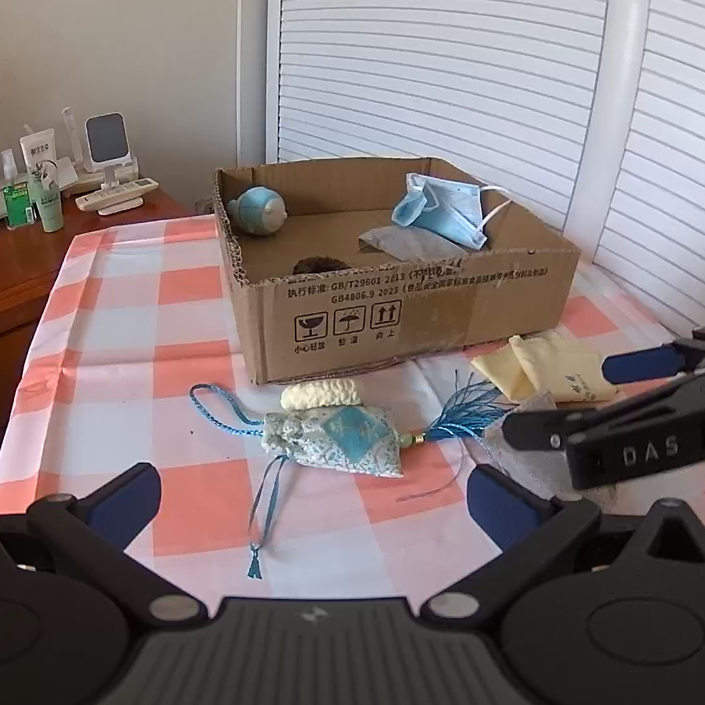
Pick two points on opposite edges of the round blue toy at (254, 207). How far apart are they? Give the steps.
Physical span ≈ 4.9 cm
Opposite edges: (244, 191), (271, 235)
Span in pixels = √((271 - 244)² + (235 - 191)²) = 52 px
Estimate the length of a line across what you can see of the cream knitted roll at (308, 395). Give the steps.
Physical span ≈ 4.4 cm
Opposite edges: (280, 398), (358, 390)
Span in pixels = √((358 - 280)² + (398 - 390)²) = 78 px
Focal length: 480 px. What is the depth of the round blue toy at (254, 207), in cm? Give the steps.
Depth = focal length × physical span / span in pixels = 480 × 4.9 / 52 = 45.2 cm
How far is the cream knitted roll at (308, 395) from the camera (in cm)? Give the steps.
Depth = focal length × physical span / span in pixels = 480 × 4.4 / 78 = 27.1 cm
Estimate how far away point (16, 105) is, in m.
0.683
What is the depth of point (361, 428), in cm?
25.8
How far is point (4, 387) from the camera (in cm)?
55.9
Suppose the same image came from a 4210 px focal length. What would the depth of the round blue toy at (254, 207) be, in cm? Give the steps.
Depth = focal length × physical span / span in pixels = 4210 × 4.9 / 52 = 396.7 cm
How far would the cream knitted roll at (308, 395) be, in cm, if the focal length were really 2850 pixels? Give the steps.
Depth = focal length × physical span / span in pixels = 2850 × 4.4 / 78 = 160.8 cm
